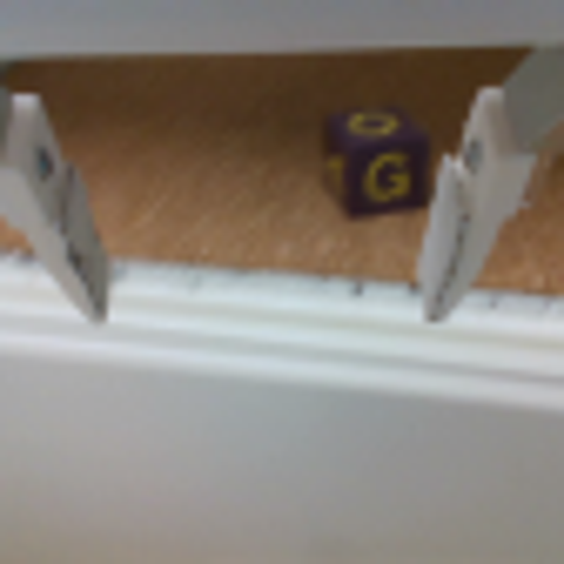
Estimate the distance between the camera and the spot at pixel <278, 198>. About 12.0 inches
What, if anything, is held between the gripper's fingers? The gripper isn't holding anything.
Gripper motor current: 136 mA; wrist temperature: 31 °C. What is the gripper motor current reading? The gripper motor current is 136 mA.
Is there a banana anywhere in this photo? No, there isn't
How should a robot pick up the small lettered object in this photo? Grip it gently by opposite sides
